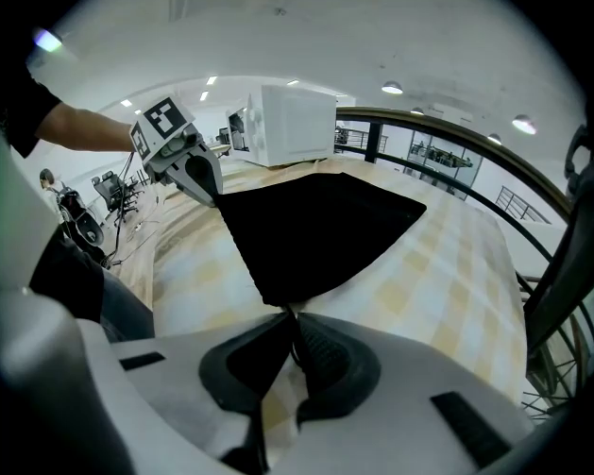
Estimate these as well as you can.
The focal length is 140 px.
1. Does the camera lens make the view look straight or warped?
Warped, like a fisheye view
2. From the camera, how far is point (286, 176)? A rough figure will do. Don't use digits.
thirty-eight centimetres
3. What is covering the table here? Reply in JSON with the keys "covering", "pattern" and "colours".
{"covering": "tablecloth", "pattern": "checked", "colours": ["pale yellow", "white"]}
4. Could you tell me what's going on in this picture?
A piece of black fabric is stretched out above a table, with one gripper at its near corner and another at its far left corner. A person's arm is visible on the left beside the second gripper, which carries black-and-white square markers. Behind them is a bright indoor space with a white box-like object, a railing and some office chairs.
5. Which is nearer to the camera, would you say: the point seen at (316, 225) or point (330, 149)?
the point seen at (316, 225)
